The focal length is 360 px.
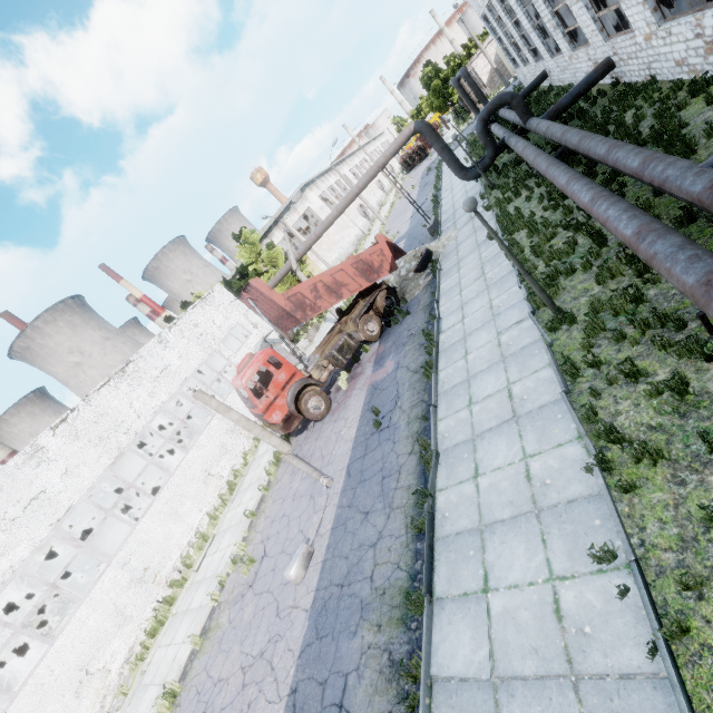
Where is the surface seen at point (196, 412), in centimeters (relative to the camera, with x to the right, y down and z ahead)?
(-1364, 480, 3042)

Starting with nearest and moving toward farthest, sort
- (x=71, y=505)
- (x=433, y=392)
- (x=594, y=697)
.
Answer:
(x=594, y=697), (x=433, y=392), (x=71, y=505)

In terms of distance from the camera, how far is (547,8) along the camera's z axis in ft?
55.9

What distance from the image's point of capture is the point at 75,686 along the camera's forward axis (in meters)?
11.8

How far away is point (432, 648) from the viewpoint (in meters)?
5.27

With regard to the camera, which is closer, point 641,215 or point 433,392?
point 641,215

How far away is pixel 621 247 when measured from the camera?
8.16m

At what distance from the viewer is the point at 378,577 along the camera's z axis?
23.1ft

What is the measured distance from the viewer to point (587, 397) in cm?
621

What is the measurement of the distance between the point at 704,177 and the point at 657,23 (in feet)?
30.2

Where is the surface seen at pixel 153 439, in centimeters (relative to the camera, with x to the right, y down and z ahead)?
(-1989, 812, 3488)

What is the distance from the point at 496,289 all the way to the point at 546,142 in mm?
10697

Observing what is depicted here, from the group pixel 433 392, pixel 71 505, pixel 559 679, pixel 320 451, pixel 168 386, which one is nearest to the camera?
pixel 559 679

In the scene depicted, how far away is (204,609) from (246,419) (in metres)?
6.49

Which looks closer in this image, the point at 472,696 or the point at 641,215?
the point at 472,696

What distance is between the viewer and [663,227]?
5.76 m

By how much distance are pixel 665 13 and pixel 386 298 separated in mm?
12377

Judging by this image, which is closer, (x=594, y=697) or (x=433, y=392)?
(x=594, y=697)

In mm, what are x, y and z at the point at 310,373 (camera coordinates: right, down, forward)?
(-1927, 720, 14859)

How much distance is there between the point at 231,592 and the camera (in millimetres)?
11062

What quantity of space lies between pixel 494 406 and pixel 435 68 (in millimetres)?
55984

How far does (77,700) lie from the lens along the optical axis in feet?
38.3

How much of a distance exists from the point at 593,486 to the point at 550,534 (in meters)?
0.93
